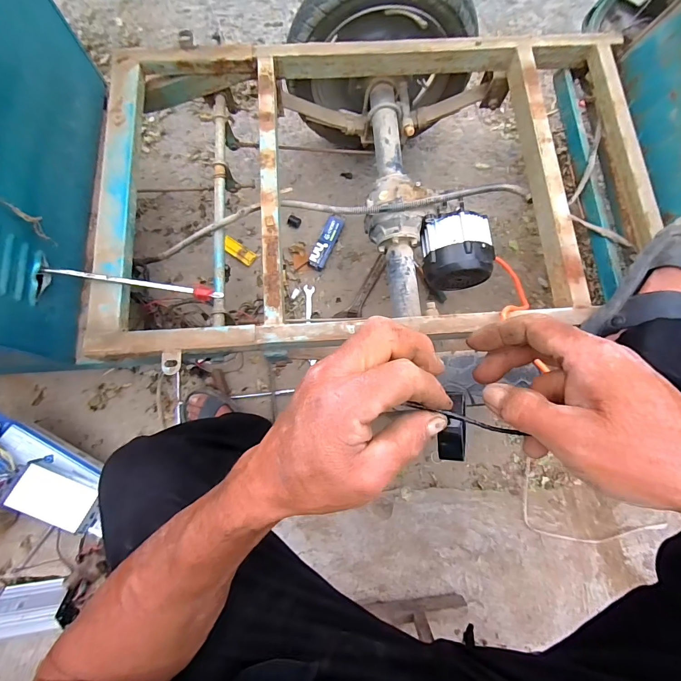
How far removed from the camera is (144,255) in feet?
3.188

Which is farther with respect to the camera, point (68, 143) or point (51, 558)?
point (51, 558)

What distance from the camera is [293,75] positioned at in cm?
73.2

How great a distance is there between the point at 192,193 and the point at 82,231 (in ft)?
1.343

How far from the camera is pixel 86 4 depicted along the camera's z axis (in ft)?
3.733

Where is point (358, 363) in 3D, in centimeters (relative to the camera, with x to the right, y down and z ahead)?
(1.1, 1.4, 21.6)

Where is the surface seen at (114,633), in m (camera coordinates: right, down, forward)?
(-0.153, 0.198, 0.245)

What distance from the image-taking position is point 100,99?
0.724 m

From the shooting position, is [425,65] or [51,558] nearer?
[425,65]

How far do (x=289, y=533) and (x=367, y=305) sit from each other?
56.4cm

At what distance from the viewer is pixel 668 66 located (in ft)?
2.184

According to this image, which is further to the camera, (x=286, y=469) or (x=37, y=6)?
(x=37, y=6)

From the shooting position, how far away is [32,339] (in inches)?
23.35

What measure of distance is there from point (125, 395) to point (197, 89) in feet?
2.332

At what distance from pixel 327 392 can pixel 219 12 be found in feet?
4.844

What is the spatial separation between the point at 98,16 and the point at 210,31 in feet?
1.192

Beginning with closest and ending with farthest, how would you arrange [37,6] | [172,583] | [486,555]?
[172,583]
[37,6]
[486,555]

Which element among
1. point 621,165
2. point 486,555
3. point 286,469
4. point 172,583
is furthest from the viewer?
point 486,555

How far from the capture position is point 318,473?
200 mm

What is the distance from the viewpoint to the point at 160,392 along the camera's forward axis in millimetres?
873

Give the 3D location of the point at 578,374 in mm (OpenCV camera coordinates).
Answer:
(133, 19, 203)

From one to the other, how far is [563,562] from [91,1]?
2024 mm

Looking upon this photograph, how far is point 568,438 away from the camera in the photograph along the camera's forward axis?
18.9cm
